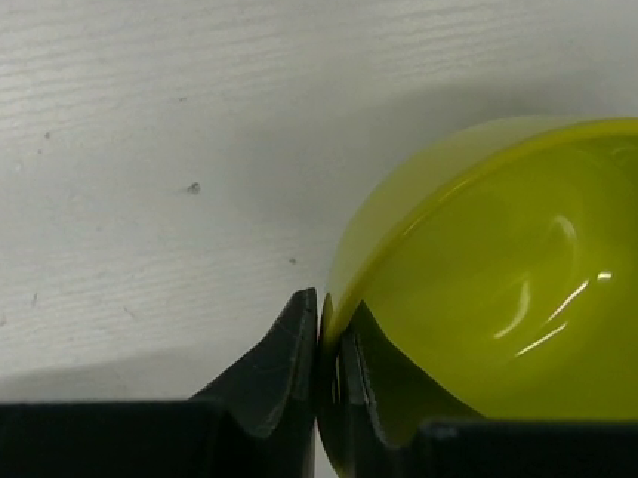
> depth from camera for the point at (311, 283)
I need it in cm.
roughly 20.0 cm
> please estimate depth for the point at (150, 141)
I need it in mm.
roughly 183 mm
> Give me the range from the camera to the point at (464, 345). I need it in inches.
roughly 7.3 in
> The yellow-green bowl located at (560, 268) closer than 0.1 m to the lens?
no
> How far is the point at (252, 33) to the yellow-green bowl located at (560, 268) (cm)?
roughly 11.8 cm
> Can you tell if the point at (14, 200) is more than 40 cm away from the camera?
no
